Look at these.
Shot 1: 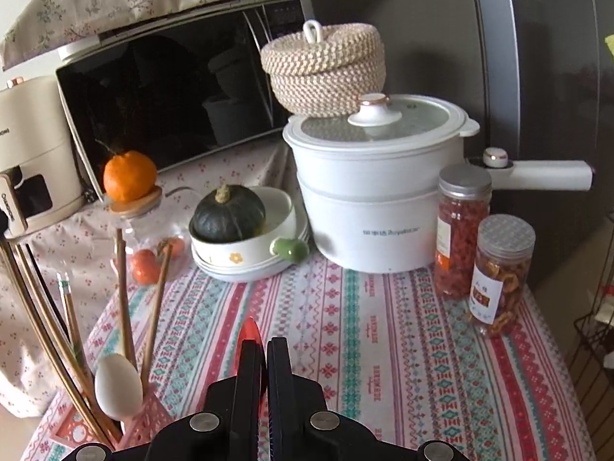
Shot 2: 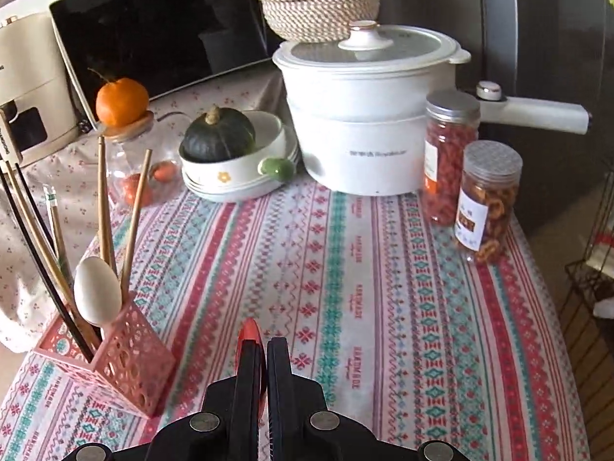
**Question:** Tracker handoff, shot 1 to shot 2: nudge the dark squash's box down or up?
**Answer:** Up.

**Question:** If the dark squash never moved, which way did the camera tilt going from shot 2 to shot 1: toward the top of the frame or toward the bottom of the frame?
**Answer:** Toward the top of the frame.

